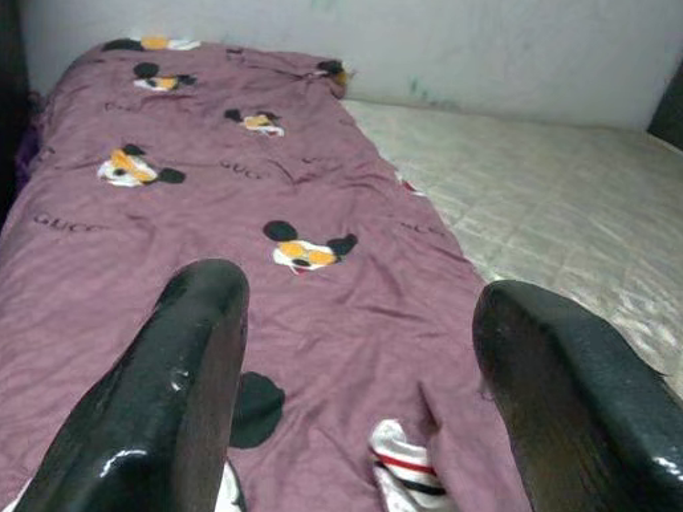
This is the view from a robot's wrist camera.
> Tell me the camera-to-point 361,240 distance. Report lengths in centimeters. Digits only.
82.2
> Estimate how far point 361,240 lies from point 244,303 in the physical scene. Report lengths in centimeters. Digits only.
72.7
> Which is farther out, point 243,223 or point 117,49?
point 117,49
